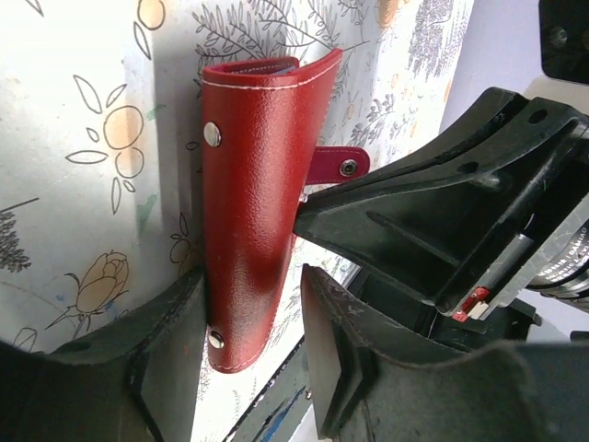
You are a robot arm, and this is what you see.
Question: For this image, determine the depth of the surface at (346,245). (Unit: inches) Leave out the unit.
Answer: 7.4

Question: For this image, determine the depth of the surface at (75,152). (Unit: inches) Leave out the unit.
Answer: 3.5

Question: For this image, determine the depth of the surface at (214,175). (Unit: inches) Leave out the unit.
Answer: 4.5

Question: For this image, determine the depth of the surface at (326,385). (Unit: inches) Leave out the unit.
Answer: 3.5

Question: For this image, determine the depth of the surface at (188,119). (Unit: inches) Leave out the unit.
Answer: 4.7

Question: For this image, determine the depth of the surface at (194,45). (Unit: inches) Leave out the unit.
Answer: 4.4

